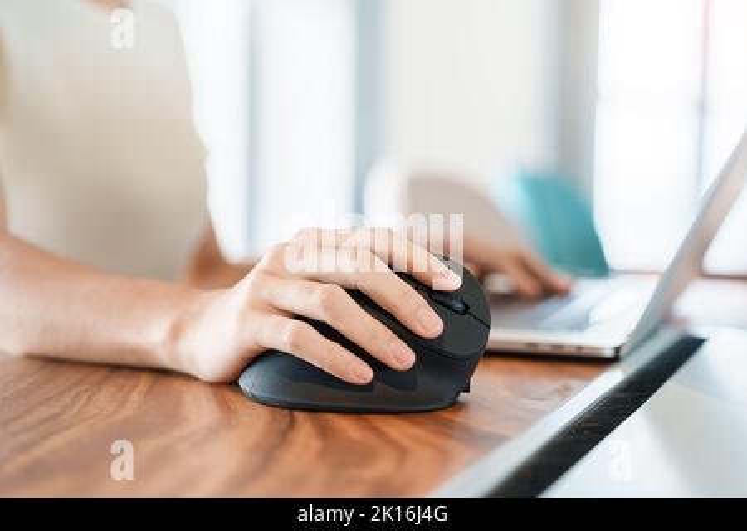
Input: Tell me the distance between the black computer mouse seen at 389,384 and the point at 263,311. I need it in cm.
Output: 7.1 cm
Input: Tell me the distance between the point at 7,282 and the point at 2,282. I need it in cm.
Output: 0.3 cm
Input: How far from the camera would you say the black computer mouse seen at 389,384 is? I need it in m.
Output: 0.663 m
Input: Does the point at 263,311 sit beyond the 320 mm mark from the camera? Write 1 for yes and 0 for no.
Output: 1
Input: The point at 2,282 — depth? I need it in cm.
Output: 81.4 cm
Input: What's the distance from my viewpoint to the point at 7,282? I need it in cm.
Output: 81.3 cm
